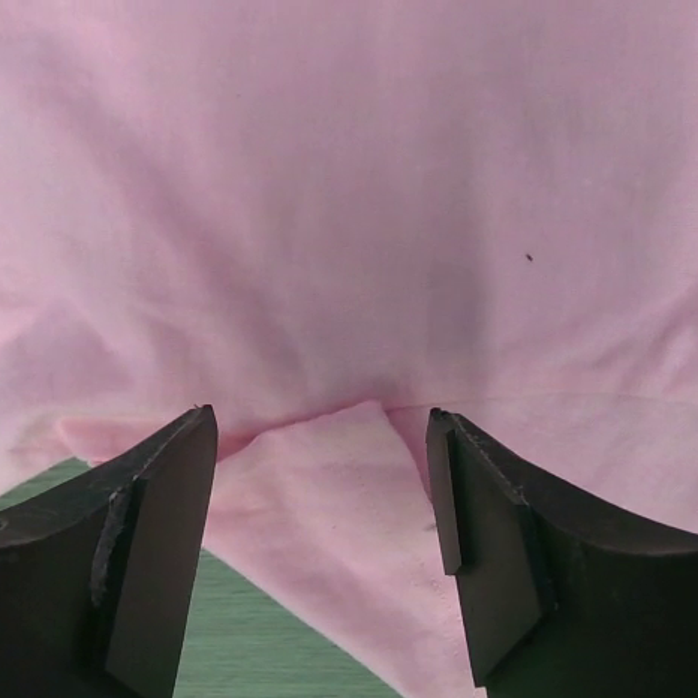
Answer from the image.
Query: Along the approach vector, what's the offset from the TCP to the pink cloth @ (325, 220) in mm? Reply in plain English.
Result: That'd be 56 millimetres.
